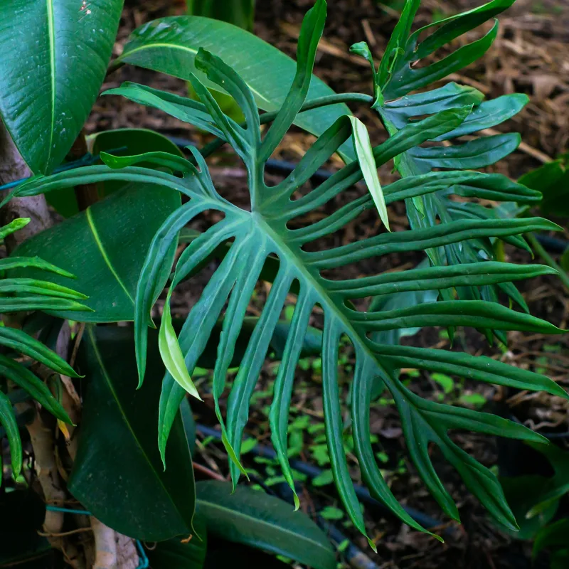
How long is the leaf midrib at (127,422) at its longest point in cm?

roughly 24.7 cm

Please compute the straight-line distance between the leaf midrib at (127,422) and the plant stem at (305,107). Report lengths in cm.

roughly 38.6 cm

